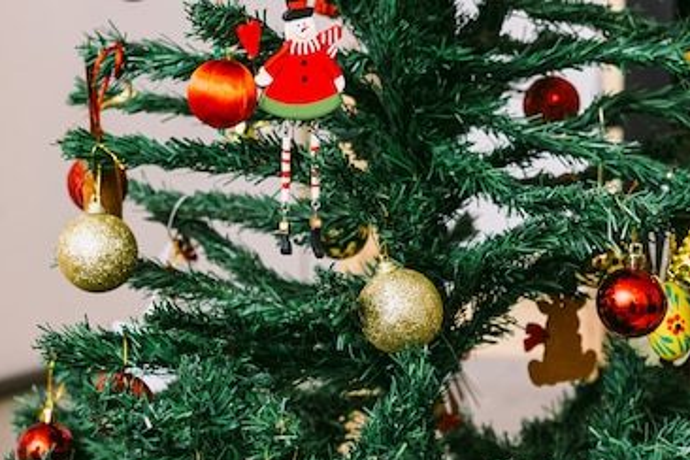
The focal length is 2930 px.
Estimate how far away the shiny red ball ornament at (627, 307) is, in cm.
217.4
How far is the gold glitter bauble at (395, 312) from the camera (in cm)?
214.6
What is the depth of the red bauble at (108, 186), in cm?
226.4
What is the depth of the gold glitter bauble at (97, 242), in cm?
219.9
